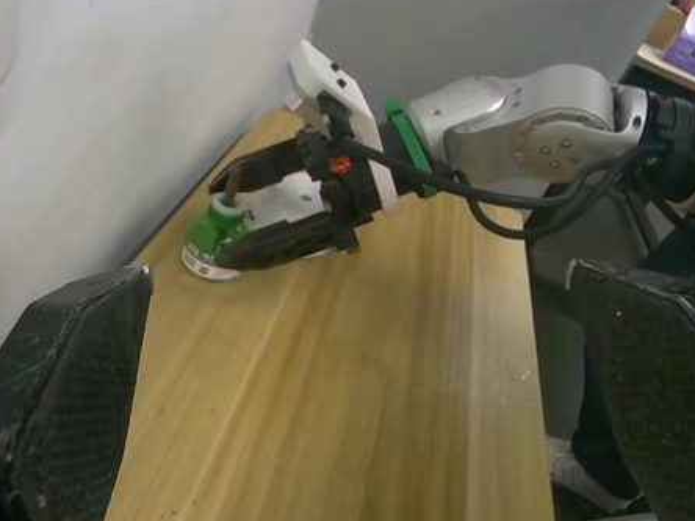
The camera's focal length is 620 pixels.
point (119, 341)/point (108, 185) farther from lens: Point (108, 185).
closest to lens, point (110, 373) or point (196, 104): Point (110, 373).
point (158, 146) camera range: 0.422 m.
point (144, 255) depth: 0.398 m.
point (168, 254) depth value: 0.408 m.
point (110, 373) to point (196, 104) dist: 0.407 m.
point (119, 341) to point (108, 185) dist: 0.315 m.
